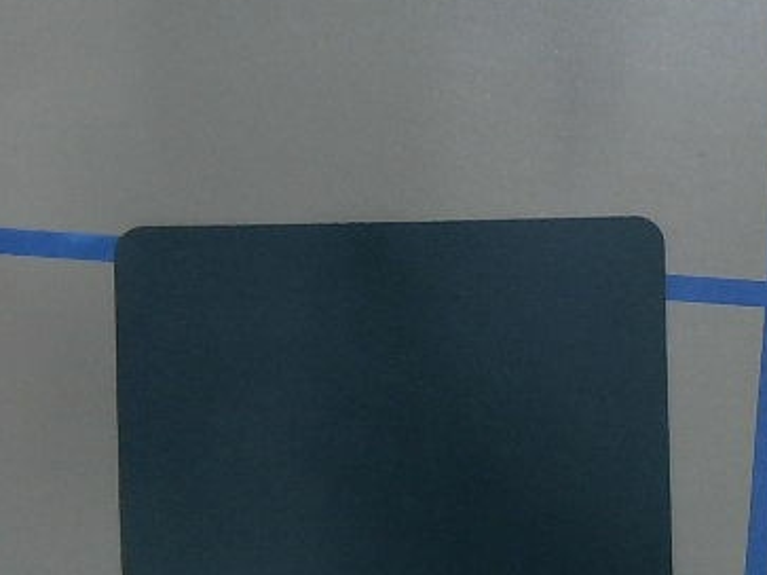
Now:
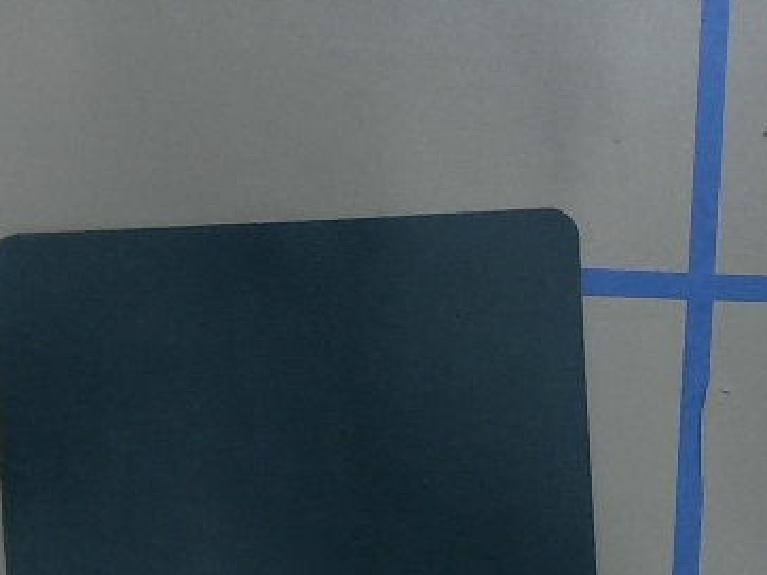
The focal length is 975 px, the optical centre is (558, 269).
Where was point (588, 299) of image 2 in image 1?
[671, 303]
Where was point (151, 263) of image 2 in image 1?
[264, 257]
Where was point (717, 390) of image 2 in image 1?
out of view
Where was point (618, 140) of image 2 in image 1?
[703, 154]
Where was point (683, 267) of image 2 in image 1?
[763, 276]
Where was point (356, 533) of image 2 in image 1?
[445, 518]
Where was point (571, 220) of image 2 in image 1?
[657, 229]
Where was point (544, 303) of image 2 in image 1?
[629, 306]
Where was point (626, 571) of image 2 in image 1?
[700, 565]
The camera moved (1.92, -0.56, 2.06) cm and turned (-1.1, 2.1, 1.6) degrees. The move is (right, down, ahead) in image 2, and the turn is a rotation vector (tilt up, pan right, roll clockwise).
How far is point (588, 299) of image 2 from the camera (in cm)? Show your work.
Same point in image 1: (671, 303)
Lens distortion: small
Without the rotation = (671, 303) rotated by (1.1, -2.1, -1.6) degrees = (636, 282)
Disparity in x = 636 - 588 = 48 px
Pixels from centre = 636 - 558 = 78 px
Depth = (focal length · move right - pixels from centre · move ahead) / disparity = (975 · 1.92 - 78 · 2.06) / 48 = (1872 - 160.68) / 48 = 1711.32 / 48 = 35.7 cm
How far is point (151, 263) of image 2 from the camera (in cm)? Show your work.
Same point in image 1: (264, 257)
Lens distortion: small
Without the rotation = (264, 257) rotated by (1.1, -2.1, -1.6) degrees = (224, 247)
Disparity in x = 224 - 151 = 73 px
Pixels from centre = 224 - 558 = -334 px
Depth = (focal length · move right - pixels from centre · move ahead) / disparity = (975 · 1.92 - (-334) · 2.06) / 73 = (1872 - (-688.04)) / 73 = 2560.04 / 73 = 35.1 cm
